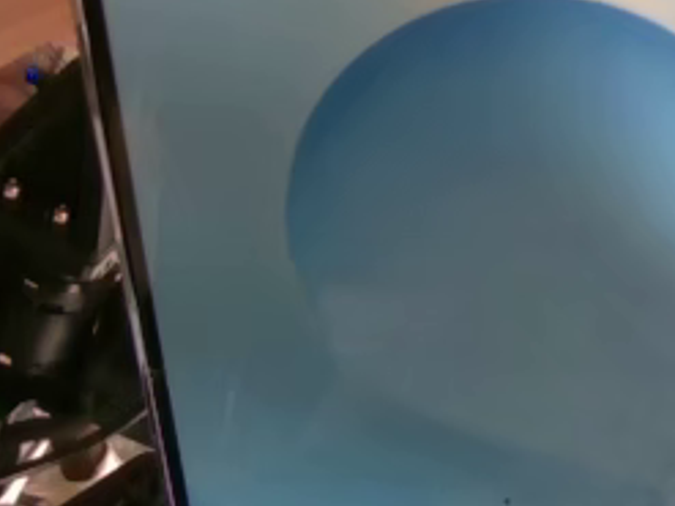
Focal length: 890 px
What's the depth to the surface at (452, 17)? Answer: About 66 millimeters from the camera.
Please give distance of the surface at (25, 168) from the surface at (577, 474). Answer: Straight line: 342 millimeters.
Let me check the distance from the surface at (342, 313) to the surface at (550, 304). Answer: Somewhere around 19 millimeters.
